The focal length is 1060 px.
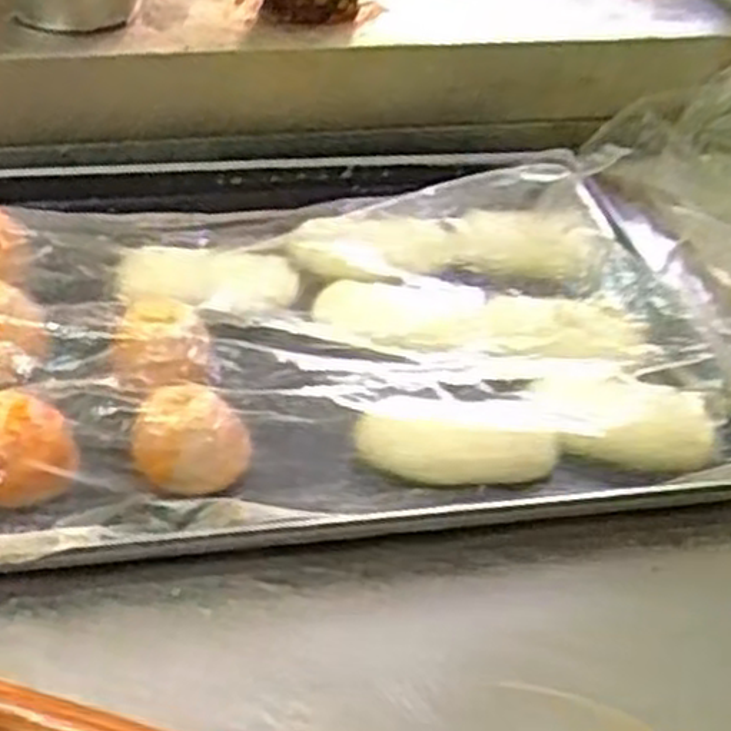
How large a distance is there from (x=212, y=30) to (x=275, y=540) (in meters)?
0.472

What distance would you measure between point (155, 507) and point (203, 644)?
0.090 meters

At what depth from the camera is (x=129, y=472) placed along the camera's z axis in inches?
24.47

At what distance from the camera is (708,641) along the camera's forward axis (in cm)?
65.9

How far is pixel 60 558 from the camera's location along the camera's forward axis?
0.573 m

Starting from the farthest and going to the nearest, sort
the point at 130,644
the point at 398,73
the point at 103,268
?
the point at 398,73 → the point at 103,268 → the point at 130,644

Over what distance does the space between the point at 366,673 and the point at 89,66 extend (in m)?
0.526

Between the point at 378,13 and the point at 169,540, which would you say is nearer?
the point at 169,540

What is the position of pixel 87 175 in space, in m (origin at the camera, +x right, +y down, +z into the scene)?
(-0.224, -0.154, 0.845)

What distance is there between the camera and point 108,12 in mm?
832

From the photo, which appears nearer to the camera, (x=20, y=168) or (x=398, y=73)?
(x=20, y=168)

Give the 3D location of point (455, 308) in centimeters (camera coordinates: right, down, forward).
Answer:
(6.5, -4.2, 78.5)

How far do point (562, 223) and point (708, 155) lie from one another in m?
0.252

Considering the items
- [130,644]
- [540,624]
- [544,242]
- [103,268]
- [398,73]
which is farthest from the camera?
[398,73]

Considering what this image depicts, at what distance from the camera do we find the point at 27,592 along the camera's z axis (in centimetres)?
58.6

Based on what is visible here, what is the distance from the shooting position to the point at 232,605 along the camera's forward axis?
59.5 cm

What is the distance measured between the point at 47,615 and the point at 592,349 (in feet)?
1.332

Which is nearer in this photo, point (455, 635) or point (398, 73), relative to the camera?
point (455, 635)

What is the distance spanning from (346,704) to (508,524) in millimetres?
162

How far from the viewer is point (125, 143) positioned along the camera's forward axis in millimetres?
871

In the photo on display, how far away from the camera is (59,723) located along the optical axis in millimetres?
496

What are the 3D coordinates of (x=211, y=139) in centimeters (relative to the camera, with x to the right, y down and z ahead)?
(-13.1, -19.2, 89.5)

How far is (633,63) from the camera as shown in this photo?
3.245 feet
